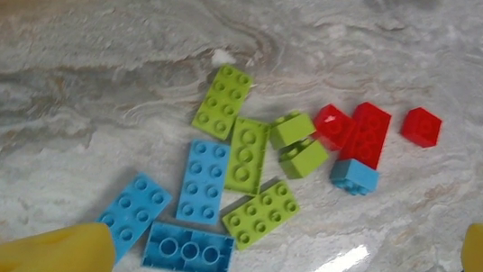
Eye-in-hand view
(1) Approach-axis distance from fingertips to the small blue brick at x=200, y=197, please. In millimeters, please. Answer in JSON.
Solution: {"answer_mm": 150}
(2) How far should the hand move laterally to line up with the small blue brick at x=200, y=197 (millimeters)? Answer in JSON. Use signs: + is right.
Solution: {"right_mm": -67}
